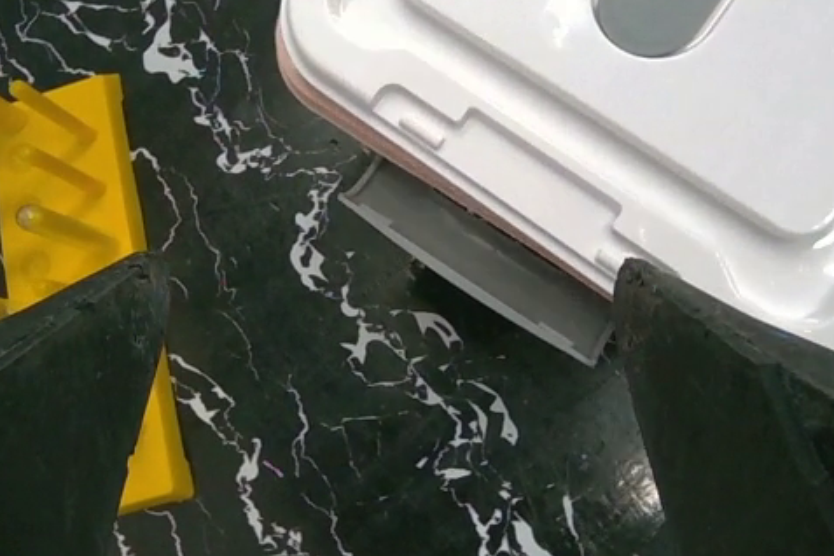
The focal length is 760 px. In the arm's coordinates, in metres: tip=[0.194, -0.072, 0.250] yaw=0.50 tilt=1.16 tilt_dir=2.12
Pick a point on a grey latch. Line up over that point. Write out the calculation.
Grey latch: pixel (478, 261)
Where the gripper would land: (447, 348)
Error right in the image: about 0.016 m
Error up in the image: about 0.020 m
Image right, in the arm's axes = (cos(yaw), sin(yaw)) = (cos(0.50), sin(0.50)) = (0.878, 0.479)
Image up, in the arm's axes = (-sin(yaw), cos(yaw)) = (-0.479, 0.878)
Move = error right * image right + error up * image up = 0.016 * (0.878, 0.479) + 0.020 * (-0.479, 0.878) = (0.004, 0.025) m
Goal = tip + move = (0.194, -0.072) + (0.004, 0.025) = (0.198, -0.047) m
Length of the move = sqrt(0.004^2 + 0.025^2) = 0.025 m
Lined up to begin with (within 0.02 m)? 0.025 >= 0.02, so no
